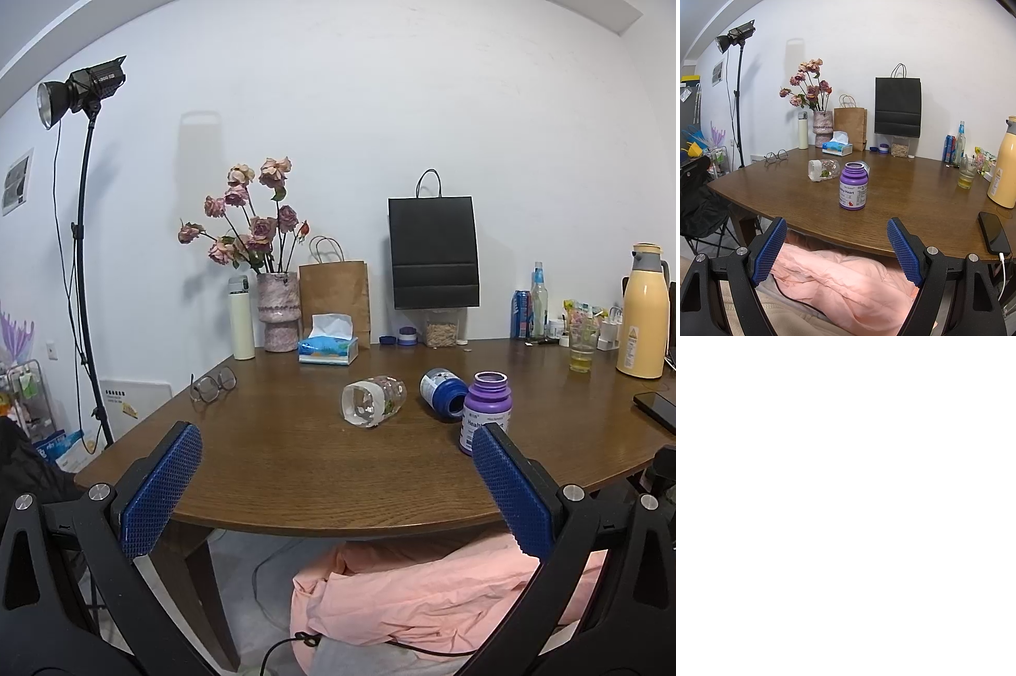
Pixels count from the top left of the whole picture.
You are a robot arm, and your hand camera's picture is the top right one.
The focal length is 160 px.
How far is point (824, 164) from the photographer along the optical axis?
0.501 meters

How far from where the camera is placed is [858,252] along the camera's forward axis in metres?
0.298

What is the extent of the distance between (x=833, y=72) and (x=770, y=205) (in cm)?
97.4

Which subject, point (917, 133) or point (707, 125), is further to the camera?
point (707, 125)

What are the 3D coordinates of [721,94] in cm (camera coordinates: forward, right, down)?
(139.7, -160.5, -99.1)

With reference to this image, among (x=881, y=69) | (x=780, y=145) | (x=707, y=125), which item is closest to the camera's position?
(x=881, y=69)

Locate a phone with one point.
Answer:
(993, 233)

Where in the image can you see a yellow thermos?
(1007,165)

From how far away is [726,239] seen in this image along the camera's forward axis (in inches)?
36.83

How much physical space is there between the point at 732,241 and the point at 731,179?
0.857m

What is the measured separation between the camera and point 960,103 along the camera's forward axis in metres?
0.755

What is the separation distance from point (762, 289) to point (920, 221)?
0.415m

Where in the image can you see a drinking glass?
[967,173]

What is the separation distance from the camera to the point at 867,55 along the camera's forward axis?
2.796 feet

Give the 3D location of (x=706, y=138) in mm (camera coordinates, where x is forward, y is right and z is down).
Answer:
(1754, -2244, -511)

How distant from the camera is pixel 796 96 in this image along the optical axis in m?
0.886

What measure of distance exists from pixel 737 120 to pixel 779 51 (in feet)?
2.340

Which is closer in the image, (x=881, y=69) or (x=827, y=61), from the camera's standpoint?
(x=881, y=69)

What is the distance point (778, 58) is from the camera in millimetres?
1044

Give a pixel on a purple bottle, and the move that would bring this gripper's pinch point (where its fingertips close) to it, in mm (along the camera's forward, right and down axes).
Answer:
(853, 190), offset (222, 21, 7)

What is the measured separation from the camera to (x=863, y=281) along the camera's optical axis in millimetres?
215
